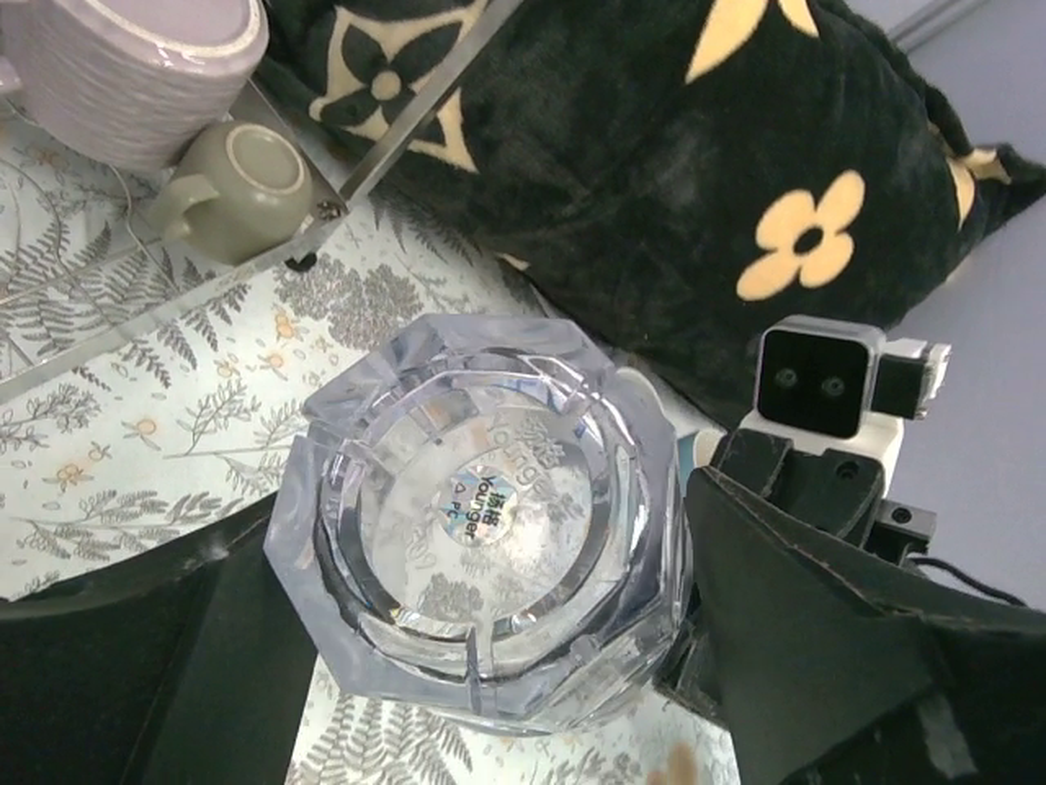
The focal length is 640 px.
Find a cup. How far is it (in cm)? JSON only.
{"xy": [237, 195], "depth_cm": 30.7}
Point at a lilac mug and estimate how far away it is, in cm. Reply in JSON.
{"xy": [121, 77], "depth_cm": 26.6}
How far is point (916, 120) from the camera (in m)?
0.532
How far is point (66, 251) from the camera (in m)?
0.337
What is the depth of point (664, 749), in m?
0.516
